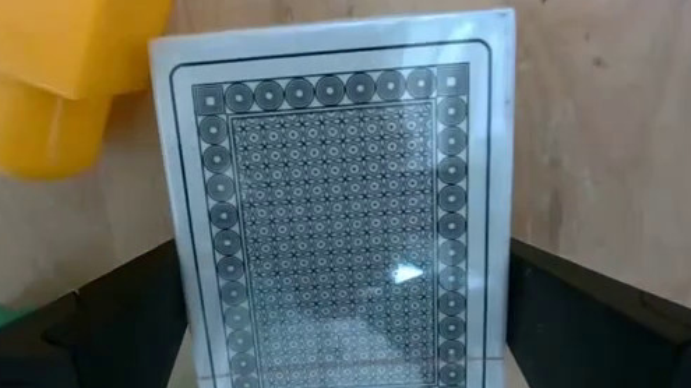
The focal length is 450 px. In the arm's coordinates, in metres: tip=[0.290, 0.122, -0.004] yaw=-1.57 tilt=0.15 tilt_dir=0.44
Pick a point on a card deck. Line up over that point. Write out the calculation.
Card deck: at (342, 212)
Going straight down, the gripper lands at: (337, 253)
Offset right in the picture ~ 0.000 m
Offset up in the picture ~ 0.016 m
Picture right, in the arm's axes = (cos(yaw), sin(yaw)) = (cos(-1.57), sin(-1.57)) = (0.001, -1.000)
Picture up, in the arm's axes = (-sin(yaw), cos(yaw)) = (1.000, 0.001)
Move = offset right * picture right + offset up * picture up = 0.000 * (0.001, -1.000) + 0.016 * (1.000, 0.001) = (0.016, 0.000) m
Target = tip + move = (0.290, 0.122) + (0.016, 0.000) = (0.306, 0.122) m
Distance to move = sqrt(0.016**2 + 0.000**2) = 0.016 m
Already lined up (within 0.02 m)? 0.016 < 0.02, so yes
